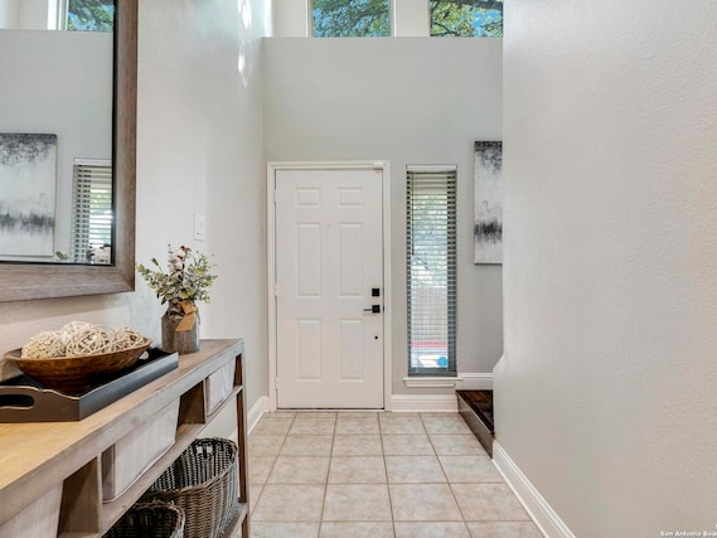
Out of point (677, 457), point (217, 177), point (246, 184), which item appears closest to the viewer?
point (677, 457)

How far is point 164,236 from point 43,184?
67cm

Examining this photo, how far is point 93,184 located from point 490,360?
115 inches

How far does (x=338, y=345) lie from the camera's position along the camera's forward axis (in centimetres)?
313

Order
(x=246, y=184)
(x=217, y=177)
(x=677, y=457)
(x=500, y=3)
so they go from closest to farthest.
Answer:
(x=677, y=457), (x=217, y=177), (x=246, y=184), (x=500, y=3)

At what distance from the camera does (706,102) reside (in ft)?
2.84

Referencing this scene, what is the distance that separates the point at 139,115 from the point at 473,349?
2749 mm

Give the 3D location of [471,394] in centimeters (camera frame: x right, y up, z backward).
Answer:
(91, -101, -299)

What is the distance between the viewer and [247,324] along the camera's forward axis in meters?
2.68

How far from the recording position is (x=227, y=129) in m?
2.37

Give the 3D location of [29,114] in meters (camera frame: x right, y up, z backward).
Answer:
(-0.80, 0.38, -0.93)

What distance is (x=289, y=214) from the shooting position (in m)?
3.14

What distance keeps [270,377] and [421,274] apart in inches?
60.1

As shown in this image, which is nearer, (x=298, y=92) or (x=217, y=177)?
(x=217, y=177)

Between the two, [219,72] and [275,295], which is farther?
[275,295]

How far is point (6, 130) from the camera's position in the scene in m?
0.87

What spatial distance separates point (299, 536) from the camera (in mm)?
1660

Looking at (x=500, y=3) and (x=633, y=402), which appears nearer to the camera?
(x=633, y=402)

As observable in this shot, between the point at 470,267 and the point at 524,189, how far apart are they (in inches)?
52.5

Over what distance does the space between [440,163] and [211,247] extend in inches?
77.6

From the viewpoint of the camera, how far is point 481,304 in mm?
3100

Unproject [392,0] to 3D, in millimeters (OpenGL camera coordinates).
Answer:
(335, 2616, -3649)

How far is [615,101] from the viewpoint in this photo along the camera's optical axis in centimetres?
116
